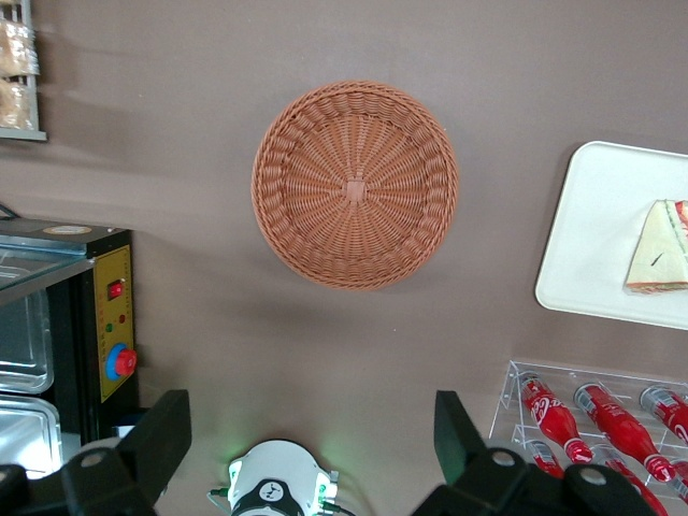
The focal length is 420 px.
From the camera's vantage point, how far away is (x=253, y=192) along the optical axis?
1.957 ft

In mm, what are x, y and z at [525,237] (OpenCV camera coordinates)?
(281, -42, 655)

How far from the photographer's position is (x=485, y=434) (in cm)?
74.5

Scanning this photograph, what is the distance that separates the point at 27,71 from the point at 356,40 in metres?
0.47

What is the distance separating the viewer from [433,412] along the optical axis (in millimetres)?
738

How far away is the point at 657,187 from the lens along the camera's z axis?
0.63 metres

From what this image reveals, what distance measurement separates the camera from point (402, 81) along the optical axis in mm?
605

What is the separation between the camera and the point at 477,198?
2.110ft

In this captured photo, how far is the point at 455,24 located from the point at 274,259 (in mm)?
438

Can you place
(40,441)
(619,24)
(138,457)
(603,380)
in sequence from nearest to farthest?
(138,457) < (619,24) < (40,441) < (603,380)

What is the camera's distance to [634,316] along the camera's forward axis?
679 millimetres

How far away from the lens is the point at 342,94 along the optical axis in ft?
1.87

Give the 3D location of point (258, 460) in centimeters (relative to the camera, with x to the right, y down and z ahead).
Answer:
(-15.2, 34.0, 71.6)

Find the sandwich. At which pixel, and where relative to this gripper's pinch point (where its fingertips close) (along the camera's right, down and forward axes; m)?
[657,248], offset (0.499, -0.076, 0.485)

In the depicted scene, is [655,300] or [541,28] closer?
[541,28]

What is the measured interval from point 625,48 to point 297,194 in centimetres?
51.0

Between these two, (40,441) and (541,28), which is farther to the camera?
(40,441)

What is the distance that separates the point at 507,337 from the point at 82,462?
0.69m
